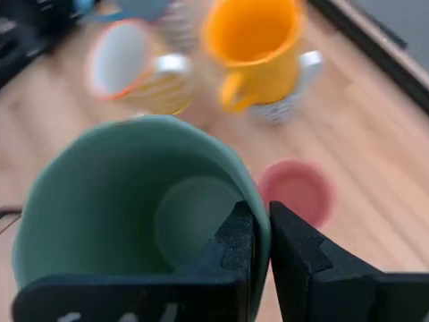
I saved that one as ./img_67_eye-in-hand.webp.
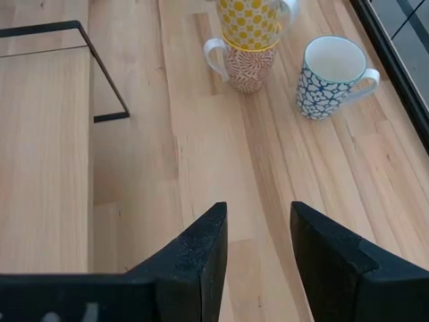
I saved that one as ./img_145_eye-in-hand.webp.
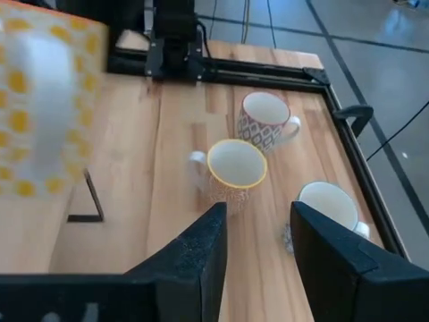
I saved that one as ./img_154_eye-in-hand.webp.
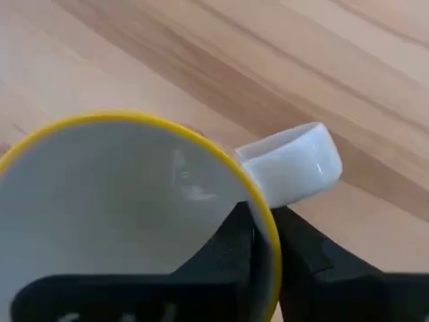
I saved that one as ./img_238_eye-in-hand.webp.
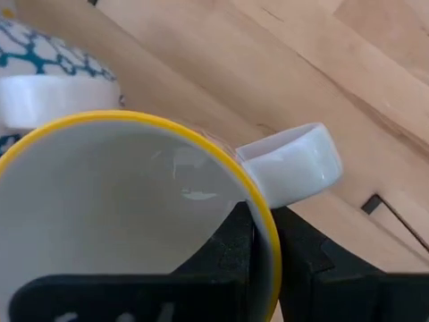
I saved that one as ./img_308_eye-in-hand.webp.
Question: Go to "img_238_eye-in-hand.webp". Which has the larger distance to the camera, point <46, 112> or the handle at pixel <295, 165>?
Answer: Point <46, 112> is more distant.

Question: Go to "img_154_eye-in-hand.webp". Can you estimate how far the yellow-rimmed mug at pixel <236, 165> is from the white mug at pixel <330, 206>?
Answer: Estimated: 145 millimetres.

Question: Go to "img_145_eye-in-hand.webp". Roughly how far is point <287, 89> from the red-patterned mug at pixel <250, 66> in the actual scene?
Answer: Around 103 millimetres, point to point.

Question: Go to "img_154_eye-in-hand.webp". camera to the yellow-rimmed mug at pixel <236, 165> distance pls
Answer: Close to 432 millimetres.

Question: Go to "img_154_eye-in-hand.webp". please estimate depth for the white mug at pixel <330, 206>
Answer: Roughly 397 millimetres.

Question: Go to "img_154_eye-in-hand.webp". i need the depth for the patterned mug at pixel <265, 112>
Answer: About 507 millimetres from the camera.

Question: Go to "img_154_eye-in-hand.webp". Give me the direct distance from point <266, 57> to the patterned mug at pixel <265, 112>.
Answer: About 343 millimetres.

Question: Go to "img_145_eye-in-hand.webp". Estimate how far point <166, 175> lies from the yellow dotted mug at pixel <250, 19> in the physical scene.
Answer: 241 millimetres

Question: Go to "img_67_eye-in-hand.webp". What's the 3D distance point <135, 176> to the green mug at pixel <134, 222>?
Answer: Somewhere around 29 millimetres.

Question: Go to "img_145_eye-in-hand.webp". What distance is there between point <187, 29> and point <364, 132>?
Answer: Estimated: 374 millimetres.

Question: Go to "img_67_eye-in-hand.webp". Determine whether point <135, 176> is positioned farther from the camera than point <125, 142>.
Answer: yes

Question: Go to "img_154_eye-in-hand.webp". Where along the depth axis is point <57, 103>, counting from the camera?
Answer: Around 145 millimetres.

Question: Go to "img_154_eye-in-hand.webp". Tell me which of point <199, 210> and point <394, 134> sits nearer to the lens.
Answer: That's point <199, 210>.

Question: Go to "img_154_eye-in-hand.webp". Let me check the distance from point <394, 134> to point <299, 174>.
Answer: About 1885 millimetres apart.

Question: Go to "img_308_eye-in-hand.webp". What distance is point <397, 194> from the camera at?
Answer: It's roughly 291 millimetres from the lens.

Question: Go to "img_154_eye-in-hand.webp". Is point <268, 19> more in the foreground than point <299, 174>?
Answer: no

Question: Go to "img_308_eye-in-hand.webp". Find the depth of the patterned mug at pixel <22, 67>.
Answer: Its depth is about 114 millimetres.

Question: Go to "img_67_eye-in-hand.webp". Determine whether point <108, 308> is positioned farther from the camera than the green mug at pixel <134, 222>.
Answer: no

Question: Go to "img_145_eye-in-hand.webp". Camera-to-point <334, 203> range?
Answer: It's roughly 411 millimetres from the lens.

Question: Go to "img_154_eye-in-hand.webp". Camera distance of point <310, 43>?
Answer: Approximately 2766 millimetres.

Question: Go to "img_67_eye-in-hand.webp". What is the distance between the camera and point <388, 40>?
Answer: 391 millimetres or so.

